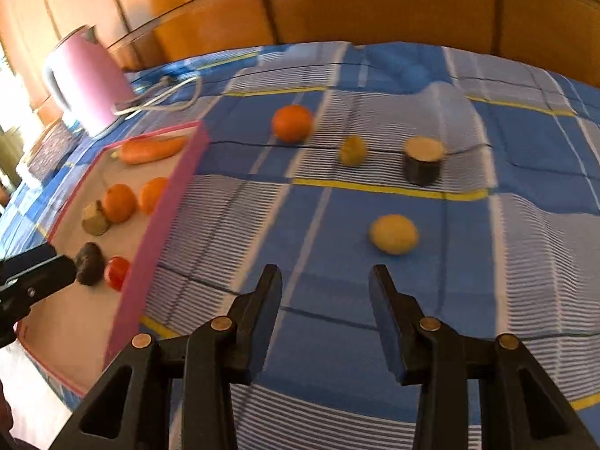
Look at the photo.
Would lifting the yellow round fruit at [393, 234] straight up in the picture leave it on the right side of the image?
yes
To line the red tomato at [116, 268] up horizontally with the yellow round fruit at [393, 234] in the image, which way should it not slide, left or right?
left
